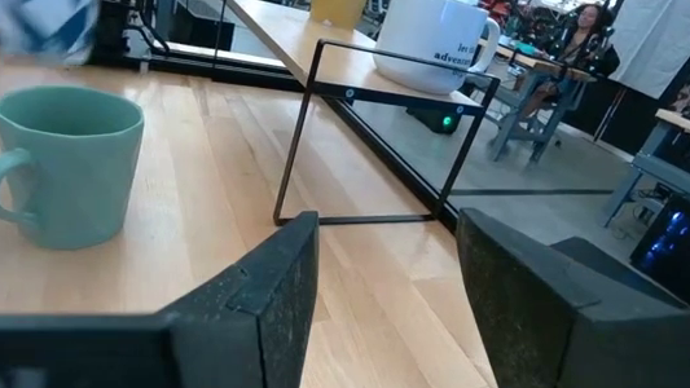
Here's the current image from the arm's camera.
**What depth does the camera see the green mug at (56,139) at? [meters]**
Estimated at 0.244 meters.

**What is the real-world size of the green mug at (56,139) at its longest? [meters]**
0.114 meters or so.

